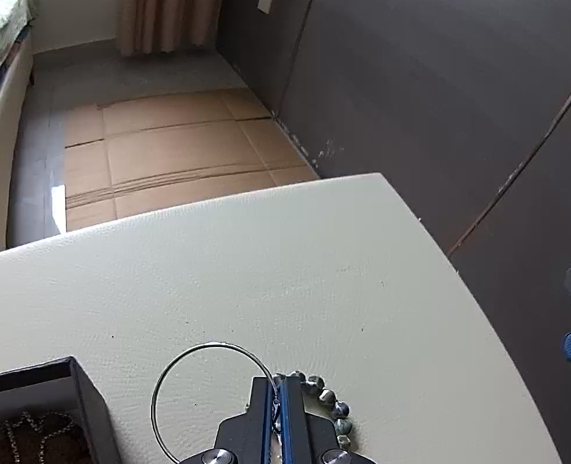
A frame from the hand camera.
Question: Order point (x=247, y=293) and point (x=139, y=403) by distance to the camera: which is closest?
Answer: point (x=139, y=403)

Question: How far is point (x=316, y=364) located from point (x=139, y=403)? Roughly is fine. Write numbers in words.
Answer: ninety-eight millimetres

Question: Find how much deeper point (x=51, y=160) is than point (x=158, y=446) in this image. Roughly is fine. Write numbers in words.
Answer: seven hundred twenty-eight millimetres

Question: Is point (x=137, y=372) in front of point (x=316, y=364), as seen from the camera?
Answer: yep

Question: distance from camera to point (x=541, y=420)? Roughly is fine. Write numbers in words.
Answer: one hundred eighty-seven millimetres

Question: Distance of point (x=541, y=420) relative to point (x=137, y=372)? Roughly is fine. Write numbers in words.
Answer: two hundred seventy-six millimetres

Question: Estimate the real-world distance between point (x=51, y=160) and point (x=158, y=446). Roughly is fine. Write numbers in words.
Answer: one thousand five millimetres

